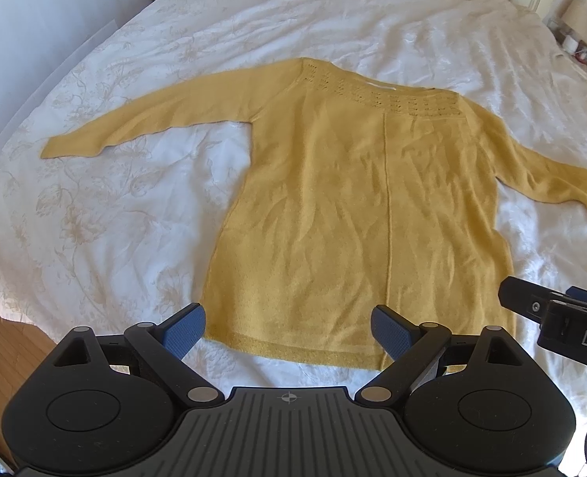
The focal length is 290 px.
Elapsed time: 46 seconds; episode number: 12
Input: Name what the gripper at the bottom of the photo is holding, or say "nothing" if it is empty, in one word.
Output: Nothing
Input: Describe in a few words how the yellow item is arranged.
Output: Spread out flat, unfolded
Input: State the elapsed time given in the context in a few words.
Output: 46 seconds
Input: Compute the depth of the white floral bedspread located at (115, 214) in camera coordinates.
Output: 0.338 m
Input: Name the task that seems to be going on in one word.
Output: Folding
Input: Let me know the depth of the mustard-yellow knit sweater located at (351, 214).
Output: 0.356 m
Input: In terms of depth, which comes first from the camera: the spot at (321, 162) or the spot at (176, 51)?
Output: the spot at (321, 162)
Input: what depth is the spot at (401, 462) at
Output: 0.040 m
